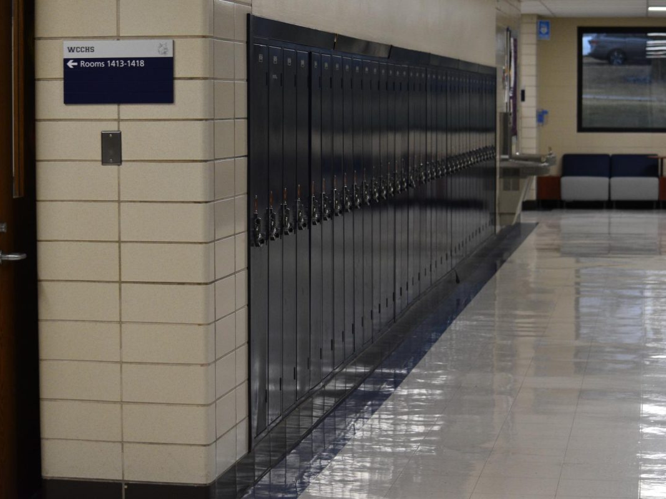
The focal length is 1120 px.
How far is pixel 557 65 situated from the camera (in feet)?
61.7

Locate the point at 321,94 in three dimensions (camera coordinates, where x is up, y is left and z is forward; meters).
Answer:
(0.76, 0.06, 5.46)

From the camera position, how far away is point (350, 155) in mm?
6039

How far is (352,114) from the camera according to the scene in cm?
607

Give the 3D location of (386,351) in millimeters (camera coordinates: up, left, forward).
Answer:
(-634, -330, 6934)

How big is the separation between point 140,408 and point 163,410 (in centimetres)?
9

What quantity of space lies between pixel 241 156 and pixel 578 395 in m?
2.52

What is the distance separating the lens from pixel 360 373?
6.24m

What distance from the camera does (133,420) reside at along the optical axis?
13.2 feet

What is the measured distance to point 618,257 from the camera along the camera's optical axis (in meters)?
11.9

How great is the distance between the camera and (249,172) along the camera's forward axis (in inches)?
173

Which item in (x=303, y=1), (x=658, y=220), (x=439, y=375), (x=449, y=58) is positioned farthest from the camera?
(x=658, y=220)

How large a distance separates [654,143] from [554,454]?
14758mm

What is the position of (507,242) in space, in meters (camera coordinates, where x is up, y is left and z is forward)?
(0.08, -2.06, 13.17)

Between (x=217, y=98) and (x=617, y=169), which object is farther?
(x=617, y=169)

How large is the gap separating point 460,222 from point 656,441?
18.4 ft

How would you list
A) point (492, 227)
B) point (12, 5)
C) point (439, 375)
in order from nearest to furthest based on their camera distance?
point (12, 5) < point (439, 375) < point (492, 227)

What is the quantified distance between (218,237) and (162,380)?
55 cm

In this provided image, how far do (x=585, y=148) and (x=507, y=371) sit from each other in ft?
42.6

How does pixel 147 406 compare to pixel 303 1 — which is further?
pixel 303 1

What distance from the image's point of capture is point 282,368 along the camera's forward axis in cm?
493

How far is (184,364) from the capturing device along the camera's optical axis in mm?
3955

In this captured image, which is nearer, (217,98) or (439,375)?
(217,98)
